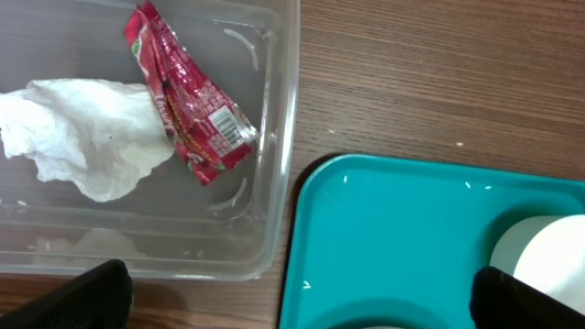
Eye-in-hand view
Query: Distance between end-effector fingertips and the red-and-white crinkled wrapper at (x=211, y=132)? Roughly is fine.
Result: 20 centimeters
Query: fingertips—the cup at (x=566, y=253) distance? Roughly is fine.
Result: 35 centimeters
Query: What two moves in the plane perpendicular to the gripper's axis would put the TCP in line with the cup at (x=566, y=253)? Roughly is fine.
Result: 25 centimeters right and 16 centimeters down
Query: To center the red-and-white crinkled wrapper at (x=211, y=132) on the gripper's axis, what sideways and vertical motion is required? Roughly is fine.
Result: 7 centimeters left and 4 centimeters down
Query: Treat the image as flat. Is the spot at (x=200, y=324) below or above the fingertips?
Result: below
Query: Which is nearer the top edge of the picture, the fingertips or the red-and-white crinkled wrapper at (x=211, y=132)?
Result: the red-and-white crinkled wrapper at (x=211, y=132)
